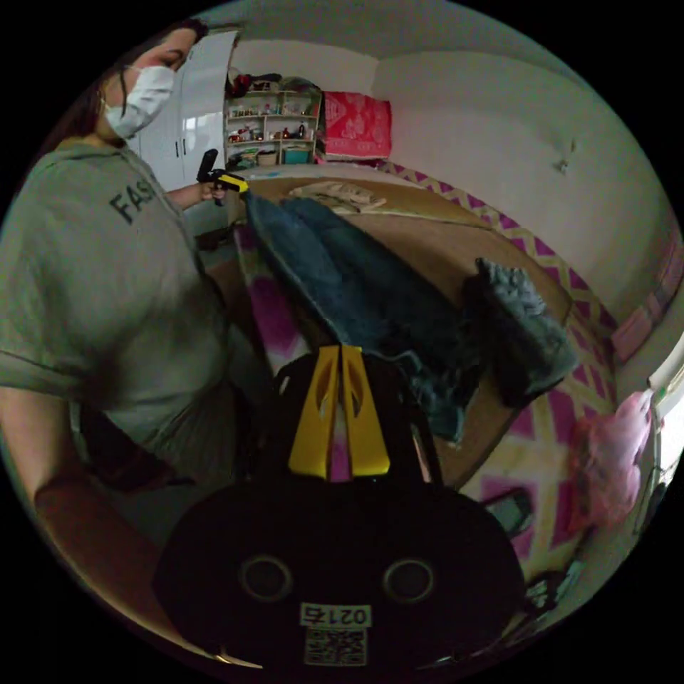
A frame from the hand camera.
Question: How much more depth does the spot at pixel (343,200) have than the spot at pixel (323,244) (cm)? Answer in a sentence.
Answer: The extra depth of the spot at pixel (343,200) over the spot at pixel (323,244) is 21.7 cm.

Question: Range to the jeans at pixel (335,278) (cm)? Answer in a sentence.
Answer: Measured from the camera, the jeans at pixel (335,278) are 49.3 cm away.

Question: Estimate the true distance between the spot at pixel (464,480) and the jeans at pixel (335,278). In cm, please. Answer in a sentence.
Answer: The distance separating the spot at pixel (464,480) and the jeans at pixel (335,278) is roughly 51.4 cm.

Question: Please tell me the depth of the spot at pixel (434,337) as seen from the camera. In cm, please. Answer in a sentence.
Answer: The spot at pixel (434,337) is at a depth of 39.6 cm.

